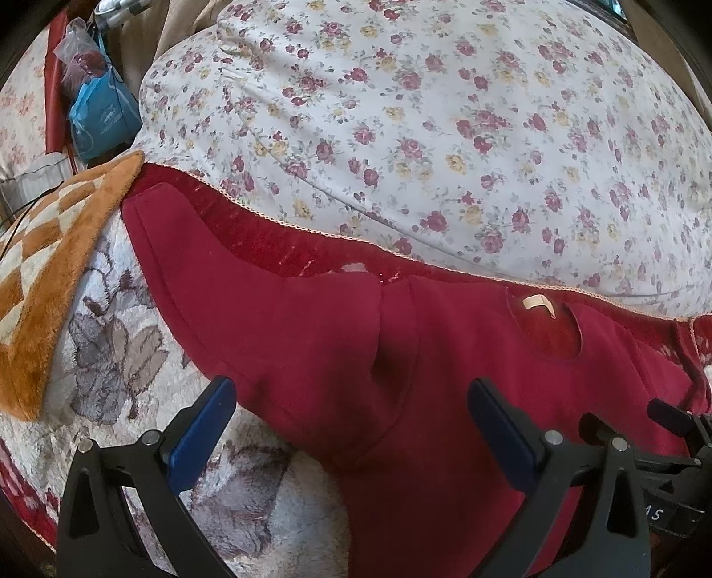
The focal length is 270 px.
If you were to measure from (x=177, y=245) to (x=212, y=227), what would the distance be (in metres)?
0.06

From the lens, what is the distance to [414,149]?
0.30 metres

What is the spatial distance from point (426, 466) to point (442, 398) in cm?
4.9

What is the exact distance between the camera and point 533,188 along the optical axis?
271 mm

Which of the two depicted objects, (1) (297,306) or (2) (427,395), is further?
(1) (297,306)

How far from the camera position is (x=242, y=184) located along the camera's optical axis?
1.149 feet

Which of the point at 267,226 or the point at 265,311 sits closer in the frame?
the point at 265,311

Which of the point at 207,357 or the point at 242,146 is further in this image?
the point at 242,146

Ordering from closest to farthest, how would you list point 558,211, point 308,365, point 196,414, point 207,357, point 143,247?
point 196,414
point 308,365
point 207,357
point 143,247
point 558,211

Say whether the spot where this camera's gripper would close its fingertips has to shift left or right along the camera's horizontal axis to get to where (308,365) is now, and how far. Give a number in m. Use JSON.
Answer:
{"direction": "left", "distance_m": 0.025}

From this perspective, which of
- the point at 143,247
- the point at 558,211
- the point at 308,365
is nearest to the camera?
the point at 308,365

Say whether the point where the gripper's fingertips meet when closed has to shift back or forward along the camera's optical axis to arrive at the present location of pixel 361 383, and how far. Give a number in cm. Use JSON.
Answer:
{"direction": "forward", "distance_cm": 2.3}

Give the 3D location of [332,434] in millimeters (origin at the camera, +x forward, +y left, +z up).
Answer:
(129, 10, -71)

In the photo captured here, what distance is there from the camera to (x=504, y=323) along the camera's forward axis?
229 mm

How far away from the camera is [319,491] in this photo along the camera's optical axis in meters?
0.13

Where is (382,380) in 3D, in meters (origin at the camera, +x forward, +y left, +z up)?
(0.166, -0.019, -0.052)

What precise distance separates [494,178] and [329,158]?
0.687ft

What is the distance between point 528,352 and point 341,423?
7.01 inches

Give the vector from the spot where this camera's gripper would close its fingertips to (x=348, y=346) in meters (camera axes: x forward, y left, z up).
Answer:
(0.040, 0.002, 0.005)

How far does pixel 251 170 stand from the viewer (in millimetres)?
340

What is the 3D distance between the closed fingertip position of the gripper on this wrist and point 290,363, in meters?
0.04

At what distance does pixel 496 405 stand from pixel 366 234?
29.1cm

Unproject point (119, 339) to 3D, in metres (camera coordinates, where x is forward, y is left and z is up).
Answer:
(0.198, 0.234, -0.042)

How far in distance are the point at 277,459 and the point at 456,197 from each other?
0.32 metres

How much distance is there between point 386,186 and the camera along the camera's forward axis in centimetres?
31.4

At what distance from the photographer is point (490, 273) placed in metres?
0.33

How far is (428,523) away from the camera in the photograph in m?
0.10
